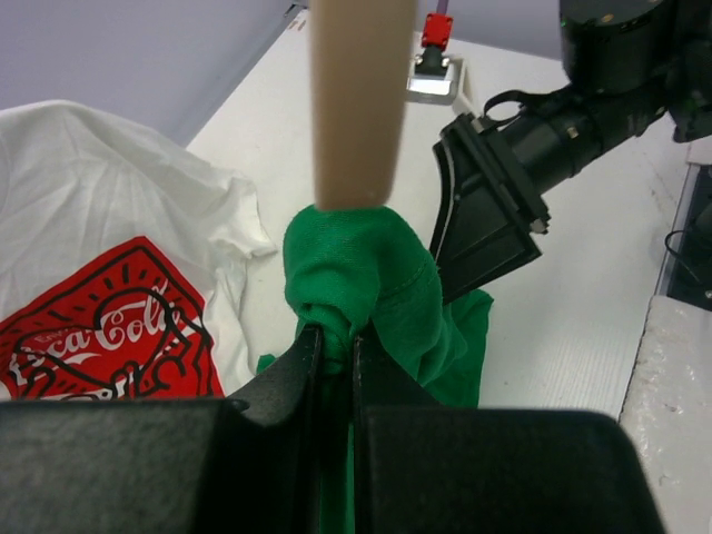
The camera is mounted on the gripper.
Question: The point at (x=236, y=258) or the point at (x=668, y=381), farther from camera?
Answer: The point at (x=236, y=258).

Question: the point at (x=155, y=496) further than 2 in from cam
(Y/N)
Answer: N.

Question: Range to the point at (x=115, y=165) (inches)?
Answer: 16.0 in.

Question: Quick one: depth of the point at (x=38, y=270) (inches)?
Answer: 16.2 in.

